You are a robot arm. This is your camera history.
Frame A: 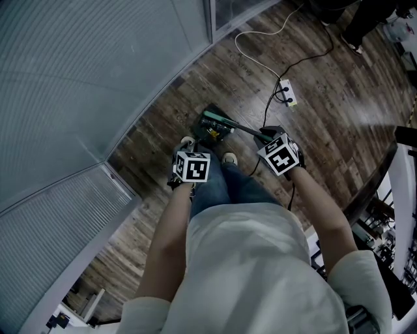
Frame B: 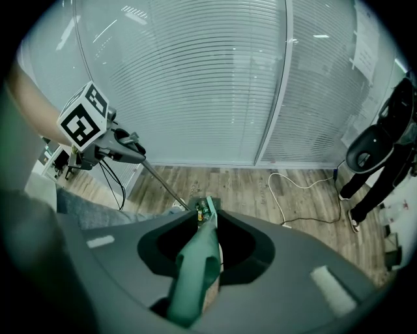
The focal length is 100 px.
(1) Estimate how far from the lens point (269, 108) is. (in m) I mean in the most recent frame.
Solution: 0.498
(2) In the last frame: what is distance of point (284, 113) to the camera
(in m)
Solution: 0.488
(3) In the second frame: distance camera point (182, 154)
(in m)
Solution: 0.915
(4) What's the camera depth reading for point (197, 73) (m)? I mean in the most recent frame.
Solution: 0.401
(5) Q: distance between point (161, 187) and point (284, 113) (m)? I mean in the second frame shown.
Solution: 1.134
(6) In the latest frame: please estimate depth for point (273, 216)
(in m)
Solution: 0.617
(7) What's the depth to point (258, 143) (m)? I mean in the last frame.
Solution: 0.721
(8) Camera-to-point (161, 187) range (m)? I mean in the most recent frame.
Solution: 0.870
